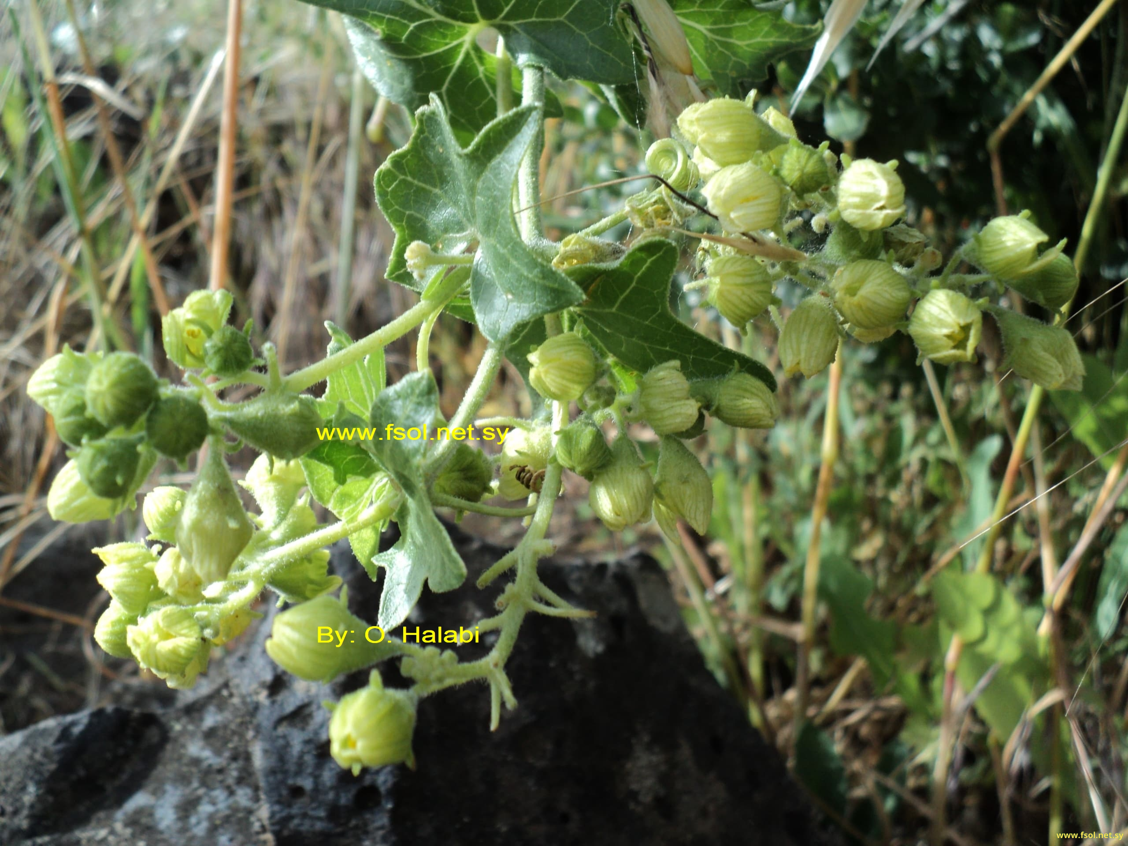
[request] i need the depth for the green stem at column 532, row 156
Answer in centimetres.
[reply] 17.4
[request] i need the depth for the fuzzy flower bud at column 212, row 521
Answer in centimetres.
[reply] 14.5
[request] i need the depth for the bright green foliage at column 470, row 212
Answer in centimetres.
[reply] 16.5
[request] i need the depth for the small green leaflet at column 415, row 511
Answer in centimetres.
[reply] 15.2
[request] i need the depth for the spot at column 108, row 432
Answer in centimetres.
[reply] 14.3
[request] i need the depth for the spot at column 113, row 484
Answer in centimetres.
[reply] 13.9
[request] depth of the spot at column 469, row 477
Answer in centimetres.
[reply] 16.2
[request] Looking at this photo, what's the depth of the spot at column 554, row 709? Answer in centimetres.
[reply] 23.5
